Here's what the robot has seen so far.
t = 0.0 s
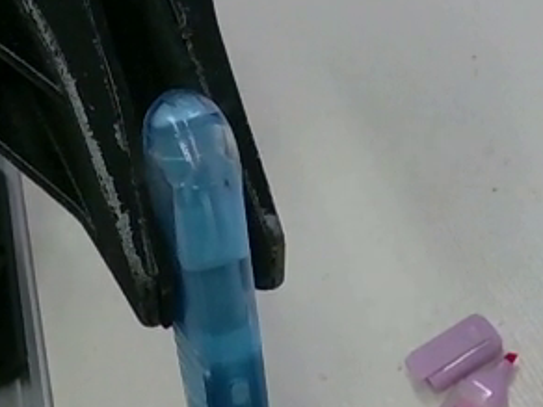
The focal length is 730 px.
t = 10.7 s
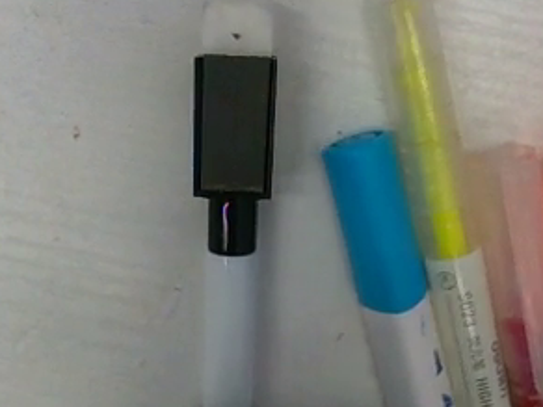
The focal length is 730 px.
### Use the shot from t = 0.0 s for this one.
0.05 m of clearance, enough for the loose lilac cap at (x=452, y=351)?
Yep.

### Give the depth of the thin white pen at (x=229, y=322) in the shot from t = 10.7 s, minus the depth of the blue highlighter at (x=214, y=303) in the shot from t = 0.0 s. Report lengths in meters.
0.028 m.

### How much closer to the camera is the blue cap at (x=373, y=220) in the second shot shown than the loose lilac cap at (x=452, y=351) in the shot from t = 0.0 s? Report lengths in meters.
0.222 m.

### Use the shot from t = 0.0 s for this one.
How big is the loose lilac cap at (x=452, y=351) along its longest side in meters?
Roughly 0.044 m.

